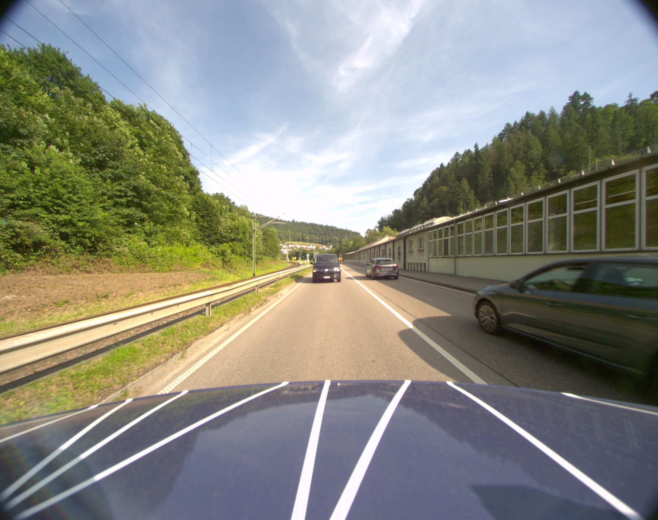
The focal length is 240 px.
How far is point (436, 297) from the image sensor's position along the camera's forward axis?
9.06 metres

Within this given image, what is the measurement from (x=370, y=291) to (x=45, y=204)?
17.5m

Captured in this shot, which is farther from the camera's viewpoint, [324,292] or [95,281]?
[95,281]

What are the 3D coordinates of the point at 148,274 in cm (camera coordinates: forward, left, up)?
(1860, 1421, -114)

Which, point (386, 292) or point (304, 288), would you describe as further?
point (304, 288)

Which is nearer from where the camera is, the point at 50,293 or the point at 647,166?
the point at 647,166

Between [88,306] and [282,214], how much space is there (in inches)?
885

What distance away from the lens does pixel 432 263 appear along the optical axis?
21122 millimetres

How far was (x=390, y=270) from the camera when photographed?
1444 cm

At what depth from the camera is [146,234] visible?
874 inches

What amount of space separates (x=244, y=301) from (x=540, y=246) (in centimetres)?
1370

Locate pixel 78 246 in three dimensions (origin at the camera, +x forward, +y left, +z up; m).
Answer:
(14.06, 14.92, 0.78)

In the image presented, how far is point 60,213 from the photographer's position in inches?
513

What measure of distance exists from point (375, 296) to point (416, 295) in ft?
5.28

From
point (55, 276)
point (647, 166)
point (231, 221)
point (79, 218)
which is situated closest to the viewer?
point (647, 166)

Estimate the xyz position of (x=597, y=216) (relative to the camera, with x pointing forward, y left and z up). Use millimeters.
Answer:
(7966, -8997, 1444)

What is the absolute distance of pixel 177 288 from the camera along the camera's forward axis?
17.2 meters

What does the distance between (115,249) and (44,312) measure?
10115 mm

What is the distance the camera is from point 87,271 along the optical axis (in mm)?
14077

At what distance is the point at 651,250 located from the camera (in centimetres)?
663

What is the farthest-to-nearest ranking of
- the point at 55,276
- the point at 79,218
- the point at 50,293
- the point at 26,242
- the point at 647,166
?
the point at 79,218
the point at 55,276
the point at 26,242
the point at 50,293
the point at 647,166

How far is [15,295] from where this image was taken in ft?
29.8

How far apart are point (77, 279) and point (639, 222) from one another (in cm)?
2330
